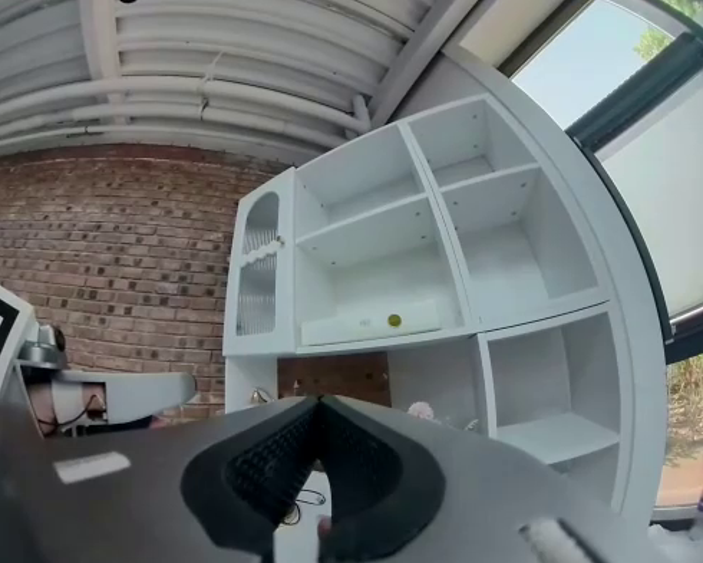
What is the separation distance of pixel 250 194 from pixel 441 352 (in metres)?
1.04

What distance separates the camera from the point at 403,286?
27.59 inches

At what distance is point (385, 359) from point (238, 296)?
83.9 cm

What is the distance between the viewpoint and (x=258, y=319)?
57.2cm

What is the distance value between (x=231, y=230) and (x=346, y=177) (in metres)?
0.65

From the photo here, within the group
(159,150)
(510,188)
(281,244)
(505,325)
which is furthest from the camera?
(159,150)

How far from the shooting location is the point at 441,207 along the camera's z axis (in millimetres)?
468

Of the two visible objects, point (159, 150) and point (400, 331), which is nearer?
point (400, 331)

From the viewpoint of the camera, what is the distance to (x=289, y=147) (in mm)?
1230

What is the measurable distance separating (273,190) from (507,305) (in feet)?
2.76

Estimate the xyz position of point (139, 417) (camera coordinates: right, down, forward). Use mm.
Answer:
(-120, 79, 76)

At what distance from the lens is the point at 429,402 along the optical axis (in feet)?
2.87

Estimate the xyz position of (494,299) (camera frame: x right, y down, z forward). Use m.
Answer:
(0.414, 0.048, 0.580)

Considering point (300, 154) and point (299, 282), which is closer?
point (299, 282)

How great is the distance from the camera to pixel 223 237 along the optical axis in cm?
96.1

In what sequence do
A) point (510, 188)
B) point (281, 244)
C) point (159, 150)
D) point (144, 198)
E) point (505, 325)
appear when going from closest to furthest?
point (505, 325)
point (510, 188)
point (281, 244)
point (144, 198)
point (159, 150)

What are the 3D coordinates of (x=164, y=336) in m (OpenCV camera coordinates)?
(-0.767, 0.227, 0.680)

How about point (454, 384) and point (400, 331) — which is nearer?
point (400, 331)

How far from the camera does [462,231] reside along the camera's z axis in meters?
0.64

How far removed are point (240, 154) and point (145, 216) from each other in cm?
72.7

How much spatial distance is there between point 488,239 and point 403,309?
1.386 feet

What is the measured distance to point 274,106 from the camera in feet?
3.23

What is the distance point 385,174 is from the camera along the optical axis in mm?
786
